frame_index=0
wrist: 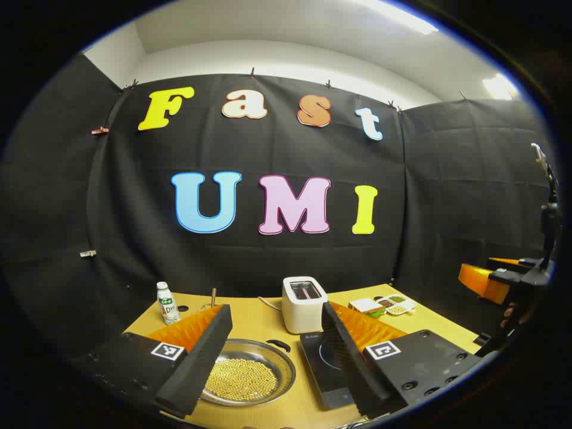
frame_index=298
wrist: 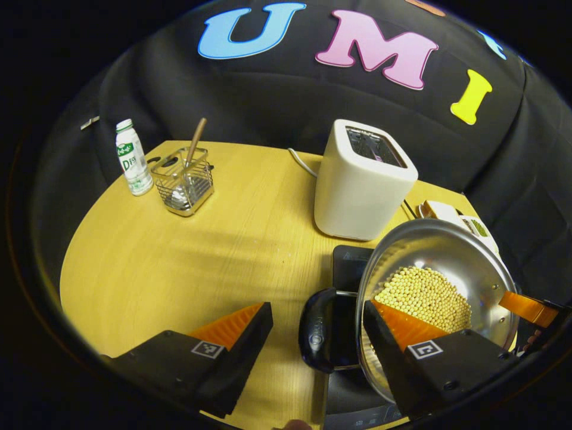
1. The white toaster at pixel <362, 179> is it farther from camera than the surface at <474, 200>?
No
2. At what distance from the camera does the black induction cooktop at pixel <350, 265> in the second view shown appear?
0.221 meters
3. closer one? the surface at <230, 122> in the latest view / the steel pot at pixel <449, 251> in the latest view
The steel pot at pixel <449, 251> in the latest view
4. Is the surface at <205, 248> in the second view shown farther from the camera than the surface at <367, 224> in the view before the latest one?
No
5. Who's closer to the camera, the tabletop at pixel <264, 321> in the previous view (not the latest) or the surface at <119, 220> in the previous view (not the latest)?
The tabletop at pixel <264, 321> in the previous view (not the latest)
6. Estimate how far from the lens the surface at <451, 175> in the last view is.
0.578 meters
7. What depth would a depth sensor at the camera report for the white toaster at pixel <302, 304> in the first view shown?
0.509 meters
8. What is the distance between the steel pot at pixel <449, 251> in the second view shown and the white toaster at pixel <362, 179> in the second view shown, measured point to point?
0.171 meters
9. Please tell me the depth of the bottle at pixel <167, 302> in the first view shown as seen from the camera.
0.476 meters
